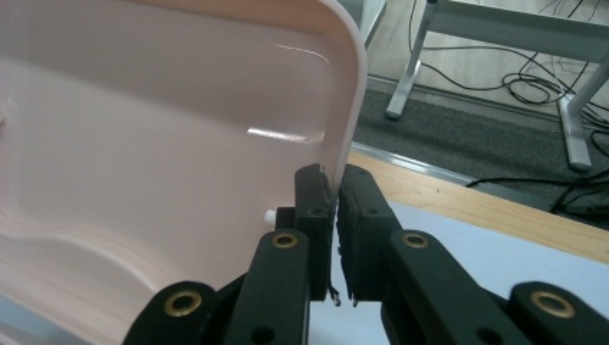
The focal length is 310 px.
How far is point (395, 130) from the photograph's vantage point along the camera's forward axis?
4.568 ft

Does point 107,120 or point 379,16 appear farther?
point 379,16

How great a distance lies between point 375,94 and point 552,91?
3.040ft

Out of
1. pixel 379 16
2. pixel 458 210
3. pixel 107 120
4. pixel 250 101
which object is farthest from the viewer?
pixel 379 16

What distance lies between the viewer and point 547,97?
5.146 ft

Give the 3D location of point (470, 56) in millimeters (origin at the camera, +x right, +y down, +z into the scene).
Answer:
(967, -670, 1802)

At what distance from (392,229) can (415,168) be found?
1249 millimetres

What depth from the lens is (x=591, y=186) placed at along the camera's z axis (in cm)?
122.2

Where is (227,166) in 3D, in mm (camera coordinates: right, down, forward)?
(-42, -3, 173)

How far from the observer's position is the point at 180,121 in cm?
17.8

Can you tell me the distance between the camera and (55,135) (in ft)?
0.632

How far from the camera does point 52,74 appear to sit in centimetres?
19.2

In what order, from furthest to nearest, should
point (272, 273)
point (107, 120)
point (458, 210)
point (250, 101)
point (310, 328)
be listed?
point (458, 210), point (310, 328), point (107, 120), point (250, 101), point (272, 273)

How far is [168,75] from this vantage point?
17.5cm

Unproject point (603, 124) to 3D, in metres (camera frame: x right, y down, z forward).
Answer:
(1.413, -0.225, 1.462)

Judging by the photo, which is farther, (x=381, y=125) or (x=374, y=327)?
(x=381, y=125)

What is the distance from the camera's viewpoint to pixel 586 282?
291mm

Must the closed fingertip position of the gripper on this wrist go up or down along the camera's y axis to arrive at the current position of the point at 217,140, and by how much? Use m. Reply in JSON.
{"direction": "up", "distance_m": 0.024}

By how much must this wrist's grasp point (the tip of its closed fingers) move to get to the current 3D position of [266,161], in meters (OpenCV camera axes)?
(-0.029, -0.012, 0.055)

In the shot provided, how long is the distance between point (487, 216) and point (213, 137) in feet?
1.082

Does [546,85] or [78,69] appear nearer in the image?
[78,69]

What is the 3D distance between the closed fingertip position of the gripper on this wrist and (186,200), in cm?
10.0

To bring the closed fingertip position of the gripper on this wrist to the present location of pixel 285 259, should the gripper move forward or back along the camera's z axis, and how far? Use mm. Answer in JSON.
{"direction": "back", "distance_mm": 48}

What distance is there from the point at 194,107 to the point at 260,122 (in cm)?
4.0

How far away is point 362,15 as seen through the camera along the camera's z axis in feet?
4.877

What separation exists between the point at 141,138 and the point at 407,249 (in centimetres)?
17.0

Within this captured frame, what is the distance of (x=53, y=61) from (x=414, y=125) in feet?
4.569
